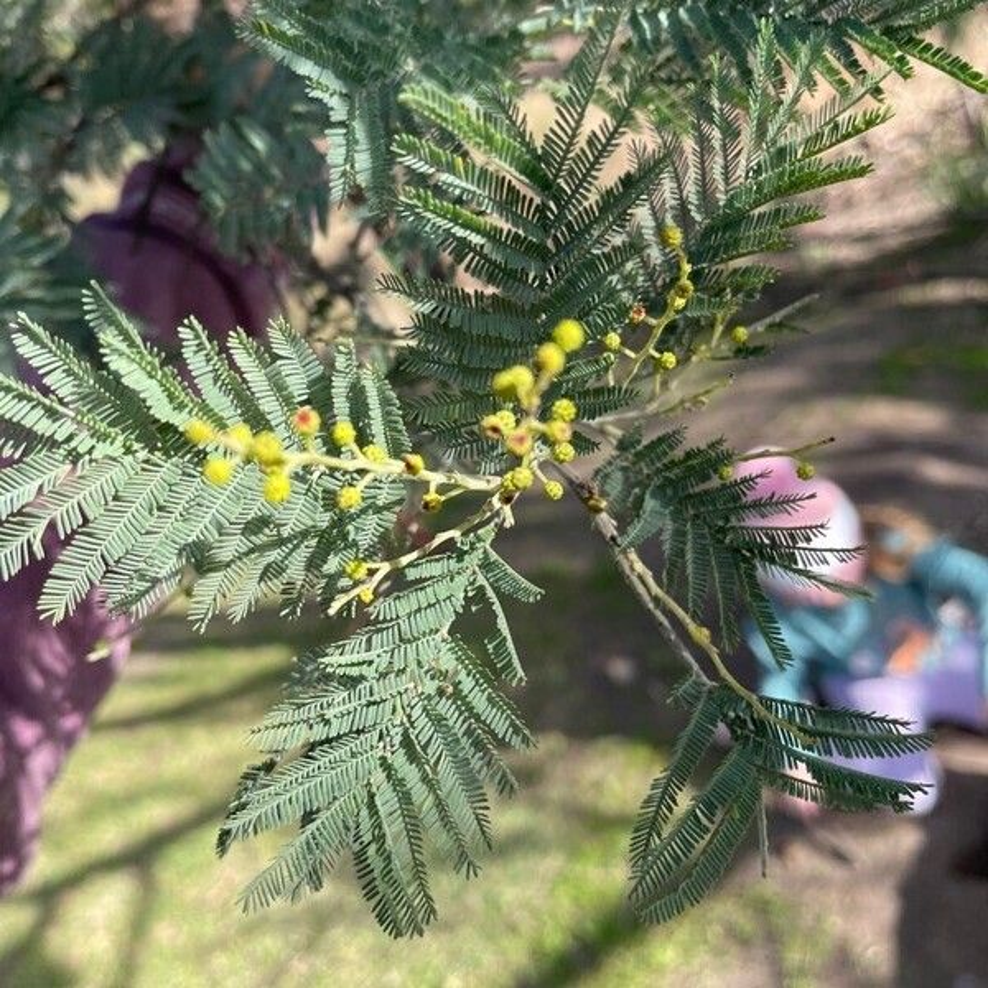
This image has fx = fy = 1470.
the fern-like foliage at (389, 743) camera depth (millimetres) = 334
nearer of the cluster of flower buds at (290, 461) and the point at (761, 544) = cluster of flower buds at (290, 461)
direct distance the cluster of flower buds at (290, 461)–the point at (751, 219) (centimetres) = 11
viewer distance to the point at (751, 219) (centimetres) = 32
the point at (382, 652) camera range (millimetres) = 332
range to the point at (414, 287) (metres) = 0.33
